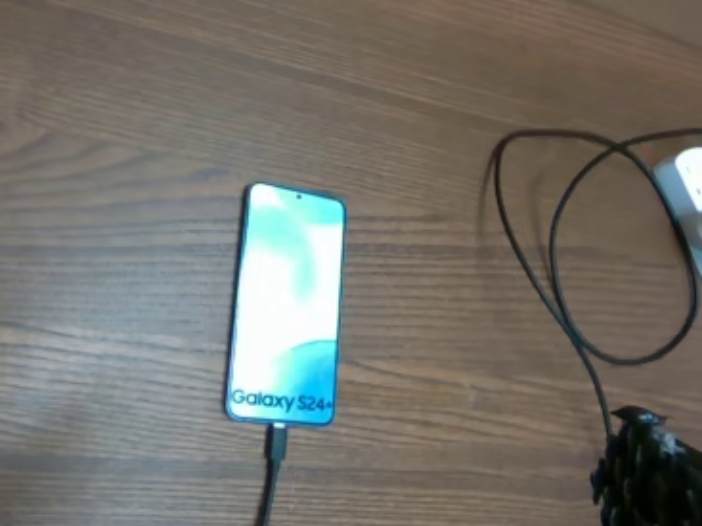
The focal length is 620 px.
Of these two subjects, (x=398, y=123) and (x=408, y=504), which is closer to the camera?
(x=408, y=504)

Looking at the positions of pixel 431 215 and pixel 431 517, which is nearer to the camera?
pixel 431 517

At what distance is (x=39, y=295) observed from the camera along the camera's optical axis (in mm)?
347

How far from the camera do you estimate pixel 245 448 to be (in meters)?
0.393

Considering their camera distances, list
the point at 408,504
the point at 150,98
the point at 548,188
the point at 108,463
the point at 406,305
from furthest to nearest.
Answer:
the point at 548,188 > the point at 406,305 > the point at 408,504 > the point at 150,98 > the point at 108,463

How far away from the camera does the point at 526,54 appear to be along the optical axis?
1.955 ft

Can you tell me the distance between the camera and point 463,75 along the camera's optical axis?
1.808 ft

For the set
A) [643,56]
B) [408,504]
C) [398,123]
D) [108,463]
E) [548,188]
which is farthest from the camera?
[643,56]

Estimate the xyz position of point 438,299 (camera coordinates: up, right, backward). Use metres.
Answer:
(-0.027, 0.065, -0.491)

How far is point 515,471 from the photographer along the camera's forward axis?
0.495 metres

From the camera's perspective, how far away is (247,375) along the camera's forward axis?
0.395 m

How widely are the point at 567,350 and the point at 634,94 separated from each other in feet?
0.947

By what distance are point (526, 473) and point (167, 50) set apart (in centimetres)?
41.2

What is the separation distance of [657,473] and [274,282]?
0.338 m

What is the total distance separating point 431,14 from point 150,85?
0.877ft

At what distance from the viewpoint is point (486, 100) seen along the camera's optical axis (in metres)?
0.559

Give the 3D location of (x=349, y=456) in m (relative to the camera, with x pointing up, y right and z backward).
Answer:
(-0.130, -0.003, -0.428)

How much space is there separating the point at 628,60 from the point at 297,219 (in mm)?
434

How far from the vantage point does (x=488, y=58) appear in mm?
571

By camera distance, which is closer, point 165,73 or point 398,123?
point 165,73

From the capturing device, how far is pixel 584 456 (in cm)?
53.1

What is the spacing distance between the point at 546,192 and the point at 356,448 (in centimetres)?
28.7

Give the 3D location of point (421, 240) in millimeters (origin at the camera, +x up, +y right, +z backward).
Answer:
(18, 53, -494)
